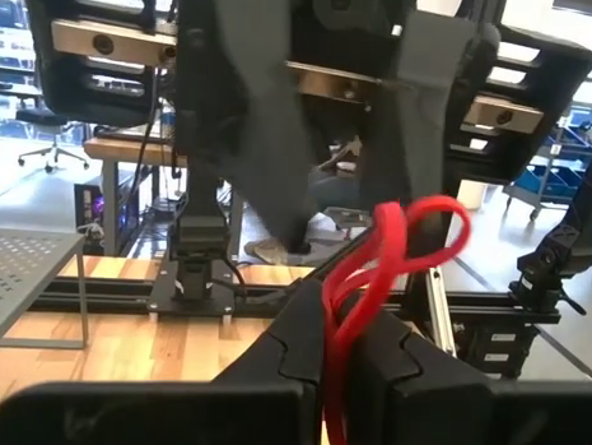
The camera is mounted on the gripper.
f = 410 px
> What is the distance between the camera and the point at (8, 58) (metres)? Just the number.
3.80
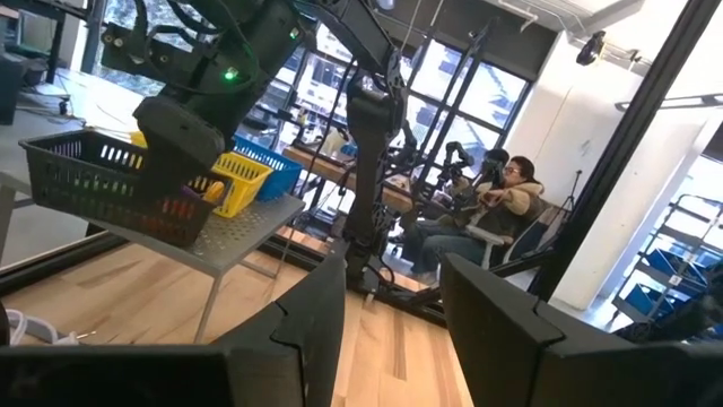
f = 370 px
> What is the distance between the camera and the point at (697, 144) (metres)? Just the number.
3.44
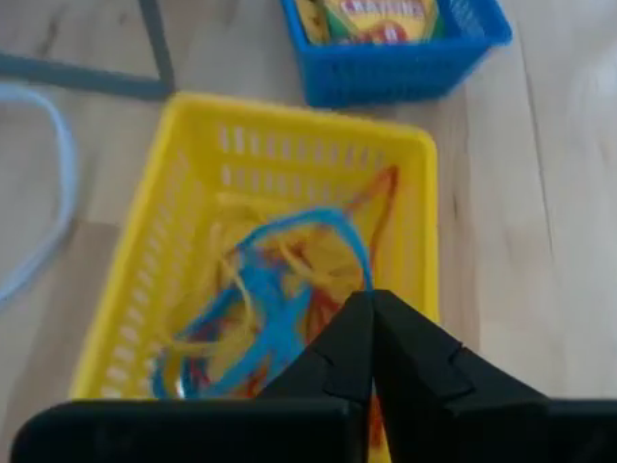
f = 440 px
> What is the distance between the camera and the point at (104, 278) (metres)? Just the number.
0.21
